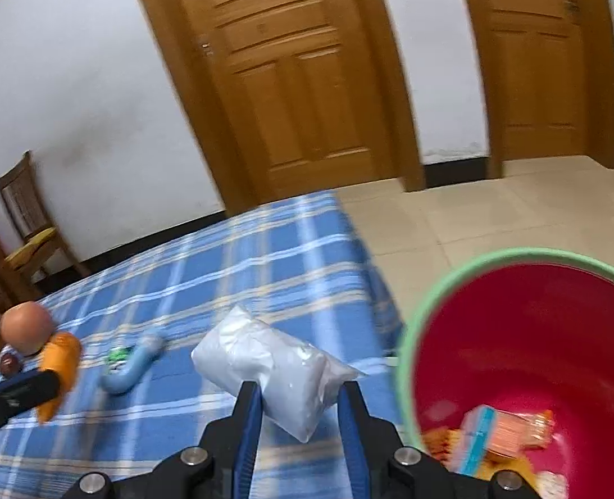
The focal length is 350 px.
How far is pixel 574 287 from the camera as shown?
24.6 centimetres

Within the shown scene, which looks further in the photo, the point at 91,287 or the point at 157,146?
the point at 157,146

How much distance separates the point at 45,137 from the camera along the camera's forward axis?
1.420 m

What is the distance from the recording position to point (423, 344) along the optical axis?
0.246 meters

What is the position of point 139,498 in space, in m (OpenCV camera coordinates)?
(-0.038, 0.055, 0.056)

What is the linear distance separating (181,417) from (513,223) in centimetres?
139.3

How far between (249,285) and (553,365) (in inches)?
13.62

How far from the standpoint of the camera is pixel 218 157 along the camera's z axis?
1.593 meters

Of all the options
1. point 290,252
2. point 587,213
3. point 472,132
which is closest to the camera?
point 290,252

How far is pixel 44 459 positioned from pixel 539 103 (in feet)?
7.416

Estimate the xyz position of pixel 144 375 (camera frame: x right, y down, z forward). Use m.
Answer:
(-0.133, 0.099, 0.244)

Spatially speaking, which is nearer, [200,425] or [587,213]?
[200,425]

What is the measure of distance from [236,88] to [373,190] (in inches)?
34.46

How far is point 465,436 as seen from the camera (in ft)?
1.055

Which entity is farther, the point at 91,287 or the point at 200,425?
the point at 91,287

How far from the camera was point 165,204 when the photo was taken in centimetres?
169.5

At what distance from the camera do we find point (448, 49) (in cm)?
124.8

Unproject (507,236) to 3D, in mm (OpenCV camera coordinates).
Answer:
(765, -75, 1166)

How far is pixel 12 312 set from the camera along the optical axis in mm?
315

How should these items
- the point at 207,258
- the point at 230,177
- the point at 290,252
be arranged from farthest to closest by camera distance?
the point at 230,177, the point at 207,258, the point at 290,252

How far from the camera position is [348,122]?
1.678 meters

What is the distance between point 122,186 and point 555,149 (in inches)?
96.57

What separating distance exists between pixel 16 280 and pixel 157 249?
1185 mm
